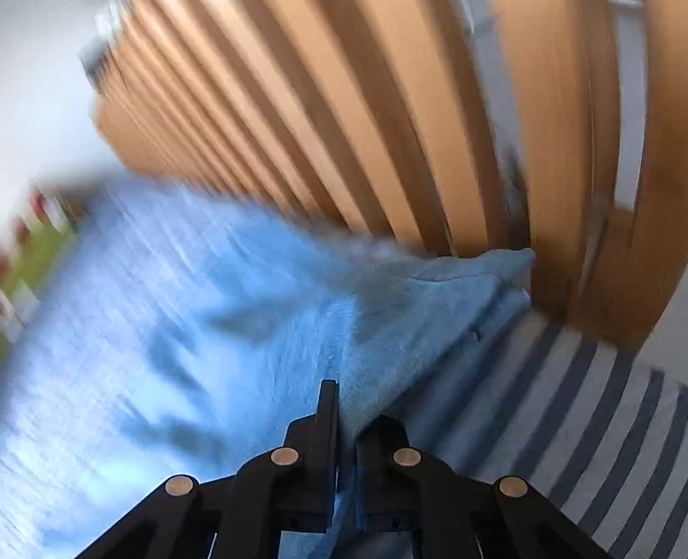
What distance is the point at 102,466 from the camera at?
a) 0.135 meters b) 0.198 meters c) 0.064 meters d) 0.093 meters
b) 0.198 meters
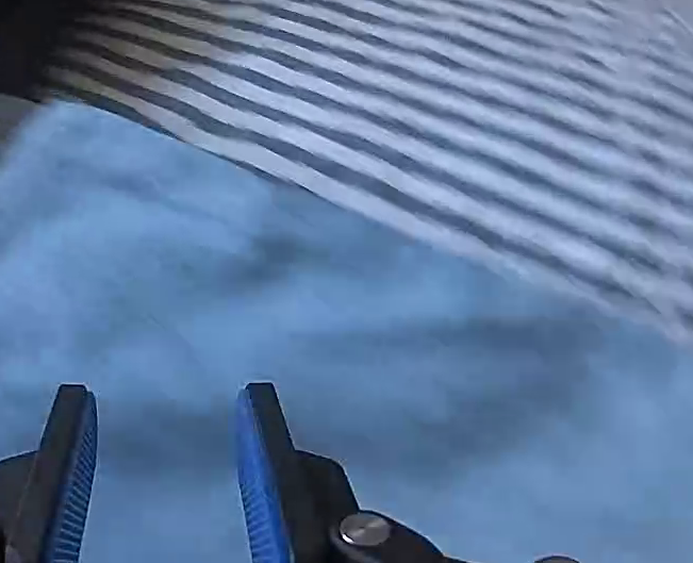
What distance is the point at 101,296 from the camera at?
a) 0.539 meters b) 0.248 meters c) 0.053 meters d) 0.115 meters
b) 0.248 meters
